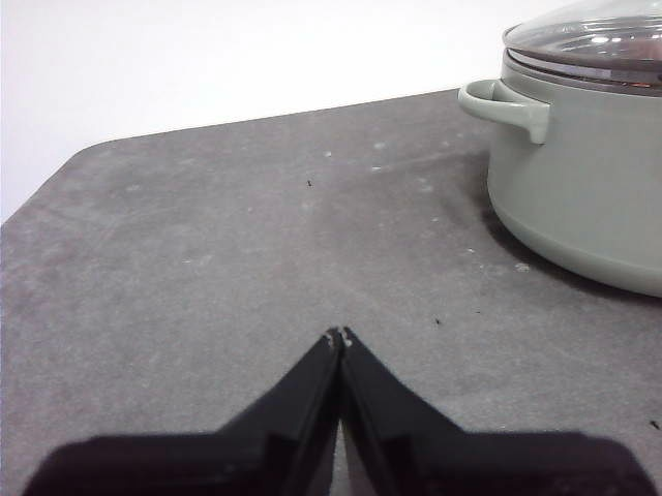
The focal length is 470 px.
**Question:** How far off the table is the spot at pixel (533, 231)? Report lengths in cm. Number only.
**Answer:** 3.6

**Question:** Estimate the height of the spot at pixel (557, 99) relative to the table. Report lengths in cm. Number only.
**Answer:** 12.7

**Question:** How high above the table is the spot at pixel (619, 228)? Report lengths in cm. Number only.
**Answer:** 6.1

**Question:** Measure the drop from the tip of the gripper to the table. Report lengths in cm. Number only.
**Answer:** 12.5

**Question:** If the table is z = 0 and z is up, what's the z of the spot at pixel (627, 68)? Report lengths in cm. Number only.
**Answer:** 14.7

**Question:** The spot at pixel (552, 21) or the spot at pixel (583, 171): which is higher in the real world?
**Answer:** spot at pixel (552, 21)

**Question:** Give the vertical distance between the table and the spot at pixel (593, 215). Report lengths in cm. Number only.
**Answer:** 6.4

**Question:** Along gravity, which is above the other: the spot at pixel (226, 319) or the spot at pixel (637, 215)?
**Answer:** spot at pixel (637, 215)

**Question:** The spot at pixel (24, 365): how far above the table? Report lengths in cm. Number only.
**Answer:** 0.0

